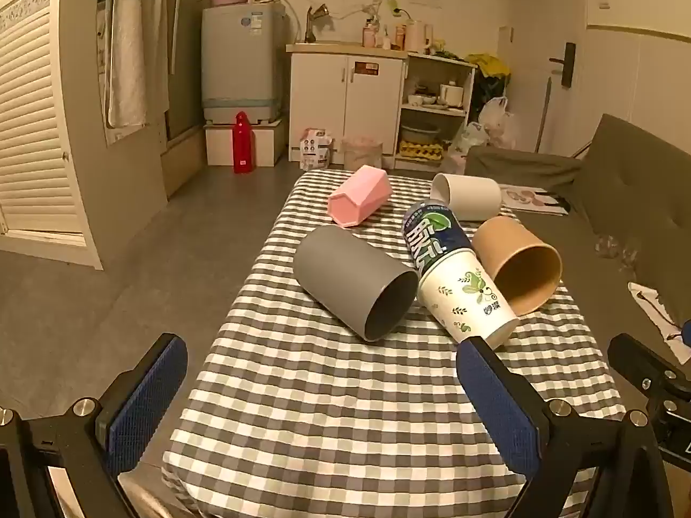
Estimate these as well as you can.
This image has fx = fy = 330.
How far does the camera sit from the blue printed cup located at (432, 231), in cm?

The blue printed cup located at (432, 231) sits about 32.4 centimeters away.

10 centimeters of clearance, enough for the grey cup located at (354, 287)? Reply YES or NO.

YES

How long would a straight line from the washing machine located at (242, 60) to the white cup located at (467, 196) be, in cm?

approx 178.1 centimeters

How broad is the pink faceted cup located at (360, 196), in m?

It's about 0.058 meters across.

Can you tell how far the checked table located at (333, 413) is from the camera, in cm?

21.3 centimeters or so.

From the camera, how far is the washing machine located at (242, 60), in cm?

The camera is 172.1 centimeters from the washing machine located at (242, 60).

